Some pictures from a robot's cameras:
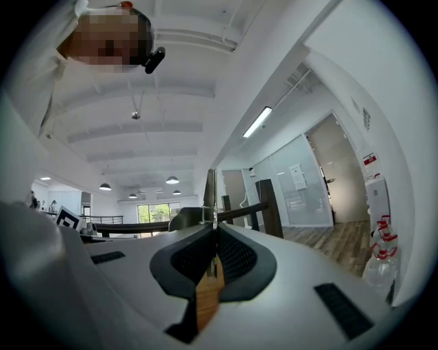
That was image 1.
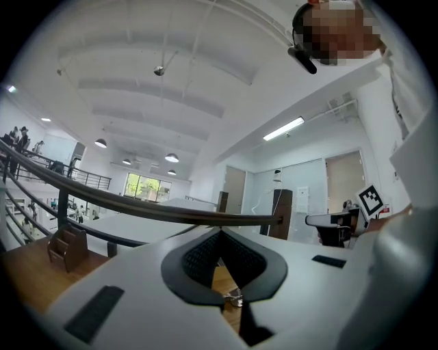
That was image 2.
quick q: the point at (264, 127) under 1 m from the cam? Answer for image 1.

No.

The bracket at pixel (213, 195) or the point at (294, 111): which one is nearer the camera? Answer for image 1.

The bracket at pixel (213, 195).

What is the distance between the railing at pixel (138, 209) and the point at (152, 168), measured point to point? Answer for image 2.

~6.45 m.

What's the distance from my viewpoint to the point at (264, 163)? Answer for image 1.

~3.52 m.

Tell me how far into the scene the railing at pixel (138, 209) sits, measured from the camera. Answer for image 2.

~0.40 m.

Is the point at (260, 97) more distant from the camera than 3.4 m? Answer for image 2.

No.

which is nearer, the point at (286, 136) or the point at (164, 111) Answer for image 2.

The point at (286, 136).

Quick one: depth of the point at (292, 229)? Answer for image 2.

~2.26 m.

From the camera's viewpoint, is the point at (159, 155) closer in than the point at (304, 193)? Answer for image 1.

No.

